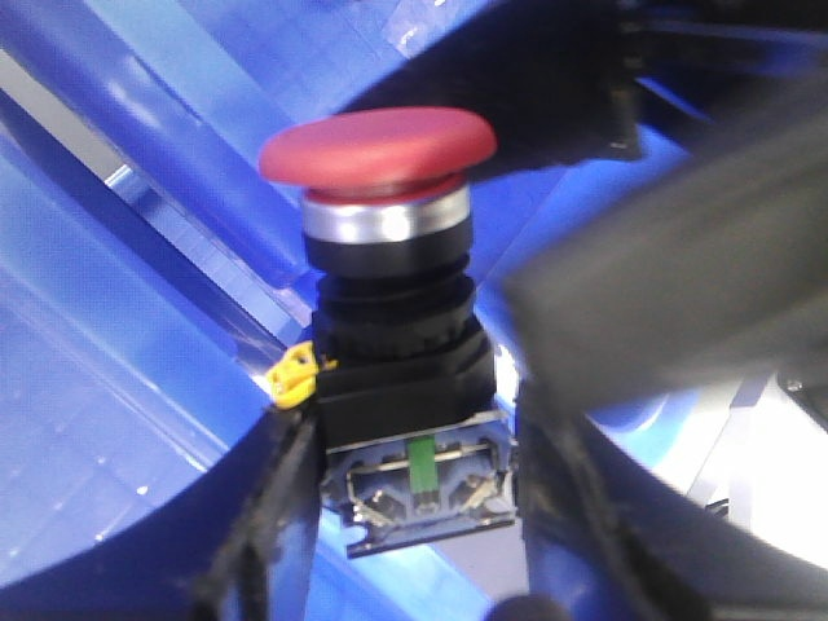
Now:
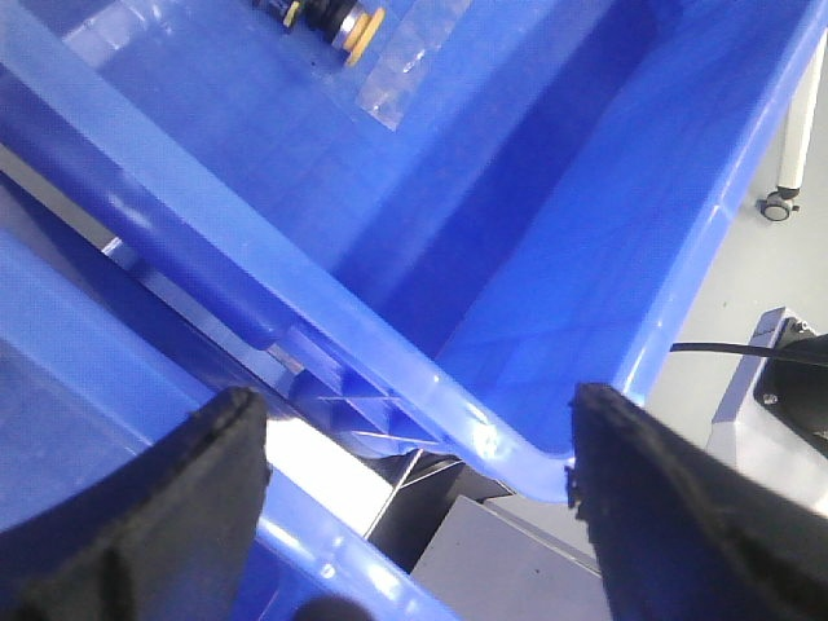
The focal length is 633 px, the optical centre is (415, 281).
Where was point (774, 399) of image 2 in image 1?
[798, 385]
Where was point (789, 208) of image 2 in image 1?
hidden
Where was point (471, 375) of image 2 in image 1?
hidden
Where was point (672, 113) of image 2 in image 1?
hidden
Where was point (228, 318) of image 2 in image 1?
[244, 246]
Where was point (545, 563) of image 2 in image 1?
hidden
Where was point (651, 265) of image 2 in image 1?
hidden
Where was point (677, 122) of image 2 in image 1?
hidden
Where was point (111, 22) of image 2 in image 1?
out of view
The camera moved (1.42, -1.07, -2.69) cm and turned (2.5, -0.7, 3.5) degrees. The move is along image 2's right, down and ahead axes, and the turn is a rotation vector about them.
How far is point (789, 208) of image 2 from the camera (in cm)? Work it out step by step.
Same point in image 1: hidden, so can't triangulate
Estimated depth ≈ 154.4 cm
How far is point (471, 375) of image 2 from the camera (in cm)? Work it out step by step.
Same point in image 1: hidden, so can't triangulate
Estimated depth ≈ 31.3 cm
